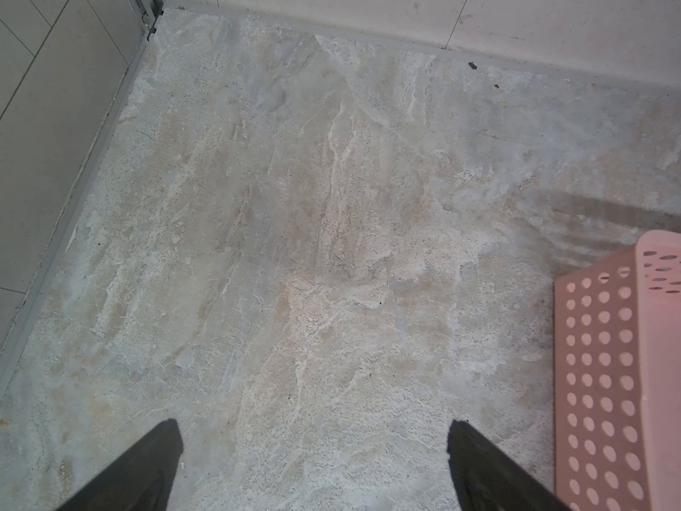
I want to know how far point (556, 346) is from the camera.
27.2 cm
Figure out whether point (398, 455) or point (519, 116) is nearer the camera.
Point (398, 455)
Tell me whether point (507, 268) is closer to the camera than point (184, 344). (yes/no)
No
What's the distance between point (184, 344) and point (392, 367)?
18.8 cm
Looking at this photo, what's the depth of point (392, 367)?
26.0 cm
